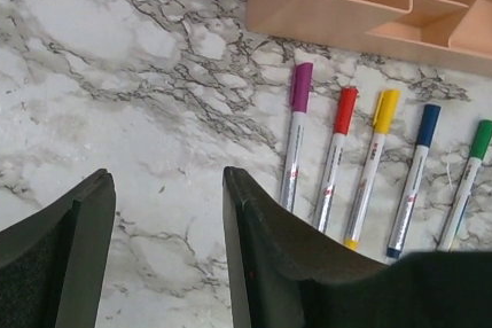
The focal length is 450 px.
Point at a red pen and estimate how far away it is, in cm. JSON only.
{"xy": [349, 93], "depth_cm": 36.9}
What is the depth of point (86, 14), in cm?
32.7
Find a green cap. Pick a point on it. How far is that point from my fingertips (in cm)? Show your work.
Where the fingertips would meet: pixel (167, 177), depth ≈ 14.9 cm
Green cap: pixel (484, 133), depth ≈ 40.6 cm
Forward = object depth - fingertip depth = 40.6 - 14.9 = 25.7 cm
Right of the fingertips ≈ 27.7 cm
Down from the fingertips ≈ -0.8 cm
Distance = √(forward² + right² + down²) = √(25.7² + 27.7² + (-0.8)²) = 37.8 cm
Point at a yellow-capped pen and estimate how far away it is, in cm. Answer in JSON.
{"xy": [389, 98], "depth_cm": 38.0}
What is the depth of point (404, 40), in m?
0.35
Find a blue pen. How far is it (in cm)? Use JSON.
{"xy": [430, 116], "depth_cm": 39.0}
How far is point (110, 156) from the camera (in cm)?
32.0
